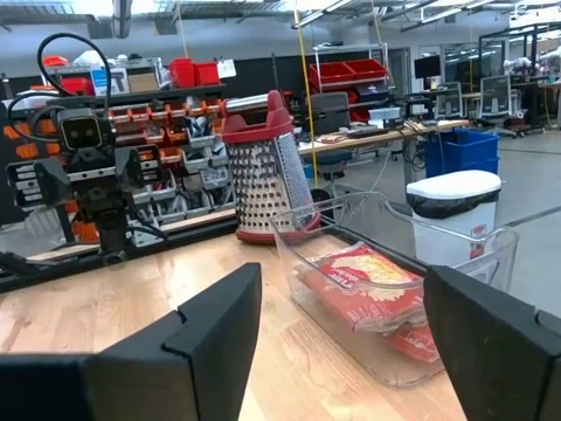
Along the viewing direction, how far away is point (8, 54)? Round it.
452 cm.

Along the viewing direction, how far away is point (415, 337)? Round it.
34 cm.

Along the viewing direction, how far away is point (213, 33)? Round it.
494 cm.

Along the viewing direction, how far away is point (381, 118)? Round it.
294 cm.

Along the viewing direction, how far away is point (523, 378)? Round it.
6 cm.

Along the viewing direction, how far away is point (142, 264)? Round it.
69 cm.

